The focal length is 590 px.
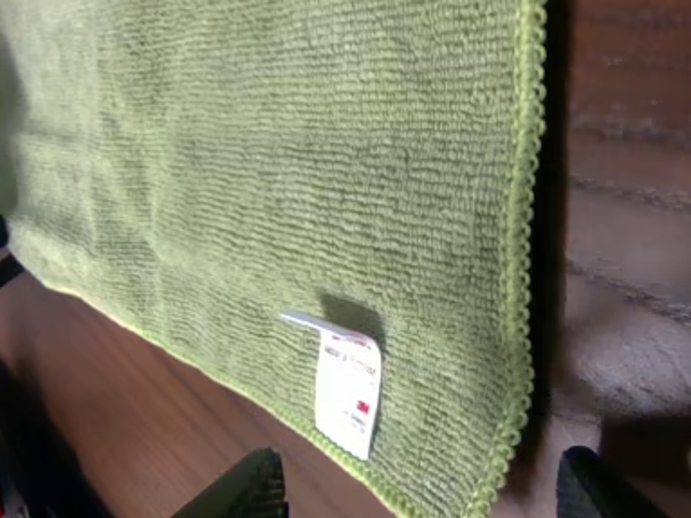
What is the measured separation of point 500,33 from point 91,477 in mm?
346

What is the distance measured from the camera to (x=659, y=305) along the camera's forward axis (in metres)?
0.08

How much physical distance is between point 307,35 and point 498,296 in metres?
0.07

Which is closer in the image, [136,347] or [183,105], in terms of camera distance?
[183,105]

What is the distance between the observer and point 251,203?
0.15 metres

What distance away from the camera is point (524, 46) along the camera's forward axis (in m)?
0.09

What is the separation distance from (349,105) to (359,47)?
12mm

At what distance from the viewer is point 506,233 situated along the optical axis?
9.6 centimetres

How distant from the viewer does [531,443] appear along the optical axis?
102 mm

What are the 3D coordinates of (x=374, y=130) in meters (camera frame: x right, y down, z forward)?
(0.006, -0.026, 0.118)

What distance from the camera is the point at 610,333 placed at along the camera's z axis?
8.7 centimetres

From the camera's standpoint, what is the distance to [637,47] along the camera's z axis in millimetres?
77

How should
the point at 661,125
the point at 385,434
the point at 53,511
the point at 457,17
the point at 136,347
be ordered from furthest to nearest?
1. the point at 53,511
2. the point at 136,347
3. the point at 385,434
4. the point at 457,17
5. the point at 661,125

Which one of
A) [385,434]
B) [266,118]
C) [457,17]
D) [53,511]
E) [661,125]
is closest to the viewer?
[661,125]

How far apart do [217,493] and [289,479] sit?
10.1 cm

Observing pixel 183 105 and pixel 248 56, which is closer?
pixel 248 56

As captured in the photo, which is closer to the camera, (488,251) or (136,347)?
(488,251)

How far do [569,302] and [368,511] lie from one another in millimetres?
83

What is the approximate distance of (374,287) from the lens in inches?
4.85

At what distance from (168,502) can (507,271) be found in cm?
21.5

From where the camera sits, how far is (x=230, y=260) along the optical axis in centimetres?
16.6

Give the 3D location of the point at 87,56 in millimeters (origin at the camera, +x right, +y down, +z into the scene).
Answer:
(-91, -72, 221)

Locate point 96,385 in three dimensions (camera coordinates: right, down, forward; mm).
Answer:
(-121, 63, 302)
